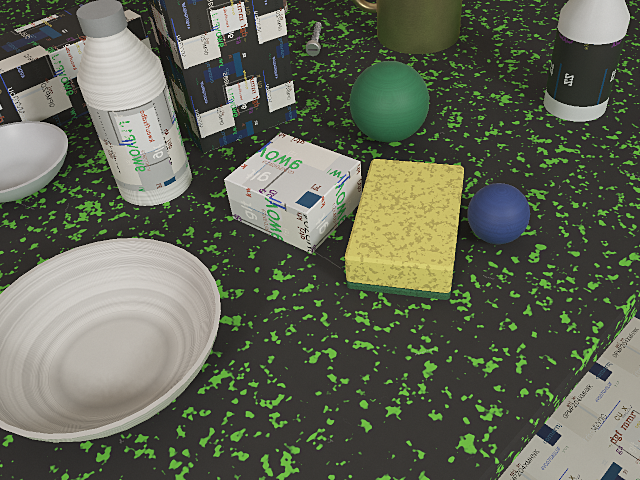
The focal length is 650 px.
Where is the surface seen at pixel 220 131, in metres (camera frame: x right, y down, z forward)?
(-0.085, -0.093, 0.561)

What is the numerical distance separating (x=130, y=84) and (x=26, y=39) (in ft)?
0.70

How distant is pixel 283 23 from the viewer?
531 millimetres

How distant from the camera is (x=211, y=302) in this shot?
40.2cm

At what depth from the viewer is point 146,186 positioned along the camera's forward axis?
508mm

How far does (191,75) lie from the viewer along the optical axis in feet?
1.70

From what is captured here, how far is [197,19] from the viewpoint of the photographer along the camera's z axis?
1.614ft

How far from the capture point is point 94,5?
0.44m

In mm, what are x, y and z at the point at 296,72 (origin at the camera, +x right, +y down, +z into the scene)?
(-23, -168, 654)

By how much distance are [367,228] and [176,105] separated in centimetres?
24.1

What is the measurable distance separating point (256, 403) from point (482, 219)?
0.630ft

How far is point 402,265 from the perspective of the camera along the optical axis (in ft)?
1.36

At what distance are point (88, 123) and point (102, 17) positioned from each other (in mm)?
203

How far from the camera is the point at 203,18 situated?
49.4cm

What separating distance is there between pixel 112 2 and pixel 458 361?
1.082 ft

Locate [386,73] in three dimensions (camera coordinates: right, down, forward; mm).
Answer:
(53, -132, 514)

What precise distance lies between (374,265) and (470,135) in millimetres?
198

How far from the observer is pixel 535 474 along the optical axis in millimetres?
1067
